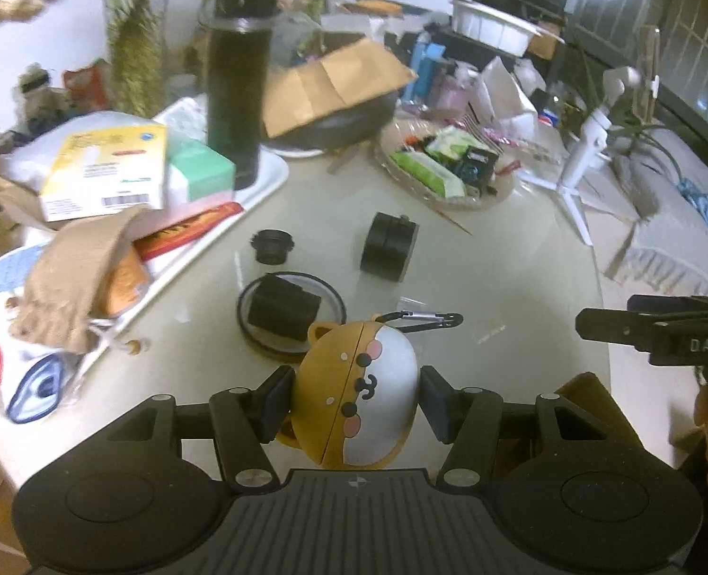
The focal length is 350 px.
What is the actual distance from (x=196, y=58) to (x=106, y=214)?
0.707 meters

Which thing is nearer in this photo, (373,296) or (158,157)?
(158,157)

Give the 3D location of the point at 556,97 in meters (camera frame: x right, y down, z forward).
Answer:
(0.708, -0.670, 0.949)

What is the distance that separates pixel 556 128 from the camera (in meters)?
1.007

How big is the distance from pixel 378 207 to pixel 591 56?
193.4cm

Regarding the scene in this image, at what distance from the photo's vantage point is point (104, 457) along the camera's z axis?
0.055 m

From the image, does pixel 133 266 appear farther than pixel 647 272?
No

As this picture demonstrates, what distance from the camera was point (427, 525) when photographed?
0.156 ft

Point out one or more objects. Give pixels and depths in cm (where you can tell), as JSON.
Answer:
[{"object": "black cylinder", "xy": [389, 248], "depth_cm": 29.7}, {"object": "black carabiner", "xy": [421, 319]}, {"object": "round coaster", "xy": [328, 294]}, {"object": "tall black flask", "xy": [236, 91], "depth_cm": 30.0}, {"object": "small black threaded cap", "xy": [272, 245], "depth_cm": 30.0}, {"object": "white tray", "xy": [265, 185], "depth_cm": 38.1}]

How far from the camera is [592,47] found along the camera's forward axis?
127.5 centimetres

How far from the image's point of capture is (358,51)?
0.427 m

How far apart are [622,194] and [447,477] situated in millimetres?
1738

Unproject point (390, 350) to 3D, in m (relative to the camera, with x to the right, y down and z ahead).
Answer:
(0.013, 0.023, 0.126)

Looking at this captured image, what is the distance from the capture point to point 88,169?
0.714ft

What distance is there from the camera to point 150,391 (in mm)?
219

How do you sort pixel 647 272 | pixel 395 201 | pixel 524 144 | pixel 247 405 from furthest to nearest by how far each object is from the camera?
pixel 647 272 → pixel 524 144 → pixel 395 201 → pixel 247 405

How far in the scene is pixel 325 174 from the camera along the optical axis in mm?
444

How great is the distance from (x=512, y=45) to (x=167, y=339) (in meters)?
0.921
